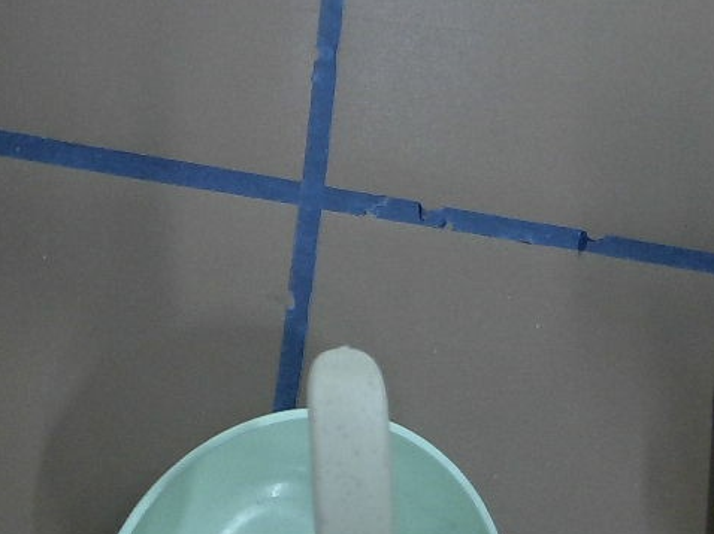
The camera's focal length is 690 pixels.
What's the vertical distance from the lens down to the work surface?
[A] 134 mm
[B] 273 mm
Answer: B
